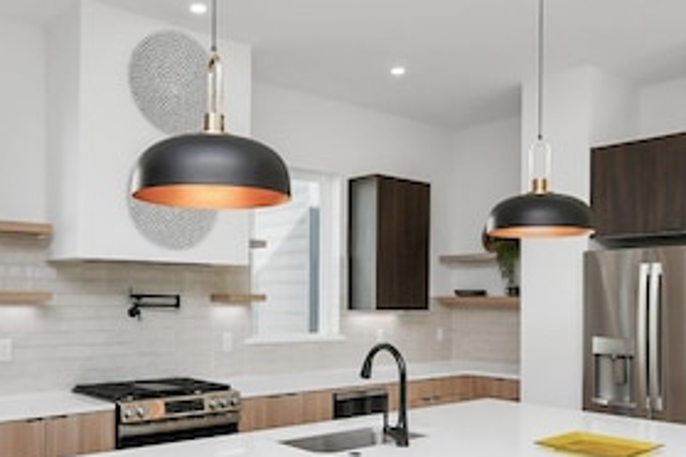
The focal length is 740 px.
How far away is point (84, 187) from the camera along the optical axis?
3.73 metres

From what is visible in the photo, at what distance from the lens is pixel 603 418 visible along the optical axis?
314 centimetres

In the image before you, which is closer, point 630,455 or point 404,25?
point 630,455

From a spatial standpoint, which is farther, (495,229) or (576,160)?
(576,160)

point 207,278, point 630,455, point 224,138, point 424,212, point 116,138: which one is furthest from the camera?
point 424,212

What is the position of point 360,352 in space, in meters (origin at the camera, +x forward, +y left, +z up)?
(5.71, -0.12, -0.98)

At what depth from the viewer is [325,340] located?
5461 millimetres

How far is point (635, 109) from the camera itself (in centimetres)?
539

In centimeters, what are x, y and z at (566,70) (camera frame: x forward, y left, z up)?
(498, -141, 99)

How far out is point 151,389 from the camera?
12.8 feet

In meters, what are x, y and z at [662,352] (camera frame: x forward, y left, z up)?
(4.29, -1.81, -0.72)

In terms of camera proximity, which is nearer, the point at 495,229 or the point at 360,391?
the point at 495,229

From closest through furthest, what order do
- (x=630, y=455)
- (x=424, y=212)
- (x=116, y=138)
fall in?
1. (x=630, y=455)
2. (x=116, y=138)
3. (x=424, y=212)

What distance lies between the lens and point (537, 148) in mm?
3229

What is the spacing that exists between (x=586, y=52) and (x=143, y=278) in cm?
299

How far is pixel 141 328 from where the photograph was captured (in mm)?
4342

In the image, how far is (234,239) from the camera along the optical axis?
437 cm

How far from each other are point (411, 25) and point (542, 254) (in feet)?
6.01

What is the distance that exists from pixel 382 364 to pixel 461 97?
2078 mm

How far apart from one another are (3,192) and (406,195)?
2985mm

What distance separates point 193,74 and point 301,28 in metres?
0.65

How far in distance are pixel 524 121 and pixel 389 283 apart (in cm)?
148

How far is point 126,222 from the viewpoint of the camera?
3.86 meters
